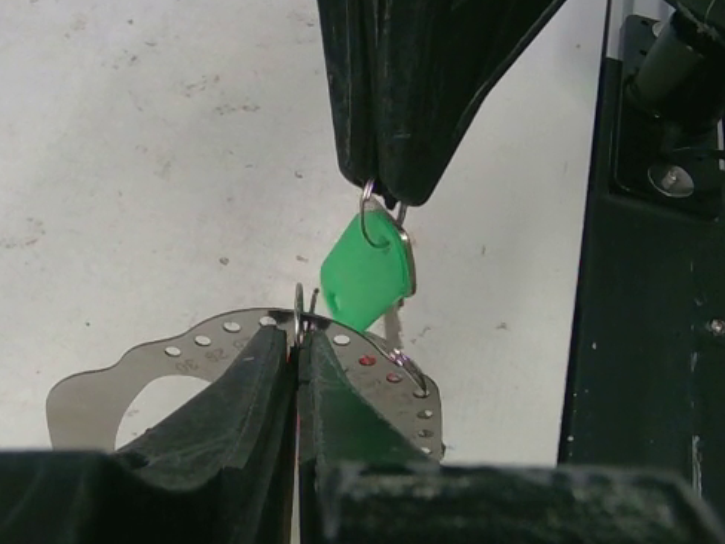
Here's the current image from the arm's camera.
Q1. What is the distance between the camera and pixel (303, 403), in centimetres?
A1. 9.8 centimetres

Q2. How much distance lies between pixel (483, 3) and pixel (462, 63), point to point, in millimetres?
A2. 11 millimetres

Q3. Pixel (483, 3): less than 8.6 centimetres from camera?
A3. no

